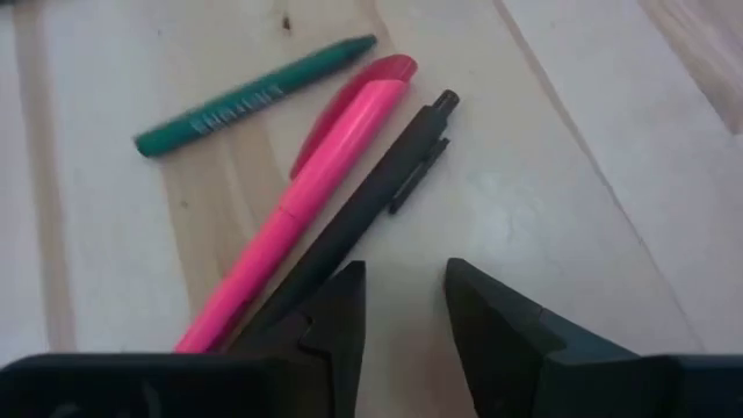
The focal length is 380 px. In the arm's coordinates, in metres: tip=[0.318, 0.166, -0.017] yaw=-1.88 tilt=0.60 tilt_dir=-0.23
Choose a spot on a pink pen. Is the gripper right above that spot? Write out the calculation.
Pink pen: at (303, 197)
Spot straight below the gripper: (408, 275)
Gap right in the image ~ -0.031 m
Gap up in the image ~ 0.022 m
Image right, in the arm's axes = (cos(yaw), sin(yaw)) = (cos(-1.88), sin(-1.88)) = (-0.304, -0.953)
Image up, in the arm's axes = (-sin(yaw), cos(yaw)) = (0.953, -0.304)
Move = gap right * image right + gap up * image up = -0.031 * (-0.304, -0.953) + 0.022 * (0.953, -0.304) = (0.030, 0.023) m
Goal = tip + move = (0.318, 0.166) + (0.030, 0.023) = (0.348, 0.189) m
Distance to move = sqrt(0.030**2 + 0.023**2) = 0.038 m
Lined up (within 0.02 m)? 0.038 >= 0.02, so no
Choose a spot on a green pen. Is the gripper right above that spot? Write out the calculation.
Green pen: at (250, 95)
Spot straight below the gripper: (408, 275)
Gap right in the image ~ -0.052 m
Gap up in the image ~ 0.059 m
Image right, in the arm's axes = (cos(yaw), sin(yaw)) = (cos(-1.88), sin(-1.88)) = (-0.304, -0.953)
Image up, in the arm's axes = (-sin(yaw), cos(yaw)) = (0.953, -0.304)
Move = gap right * image right + gap up * image up = -0.052 * (-0.304, -0.953) + 0.059 * (0.953, -0.304) = (0.072, 0.032) m
Goal = tip + move = (0.318, 0.166) + (0.072, 0.032) = (0.390, 0.198) m
Distance to move = sqrt(0.072**2 + 0.032**2) = 0.079 m
Lined up (within 0.02 m)? 0.079 >= 0.02, so no
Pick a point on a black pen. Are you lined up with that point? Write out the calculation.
Black pen: at (372, 192)
Spot straight below the gripper: (408, 275)
Gap right in the image ~ -0.011 m
Gap up in the image ~ 0.024 m
Image right, in the arm's axes = (cos(yaw), sin(yaw)) = (cos(-1.88), sin(-1.88)) = (-0.304, -0.953)
Image up, in the arm's axes = (-sin(yaw), cos(yaw)) = (0.953, -0.304)
Move = gap right * image right + gap up * image up = -0.011 * (-0.304, -0.953) + 0.024 * (0.953, -0.304) = (0.026, 0.003) m
Goal = tip + move = (0.318, 0.166) + (0.026, 0.003) = (0.344, 0.169) m
Distance to move = sqrt(0.026**2 + 0.003**2) = 0.026 m
Lined up (within 0.02 m)? 0.026 >= 0.02, so no
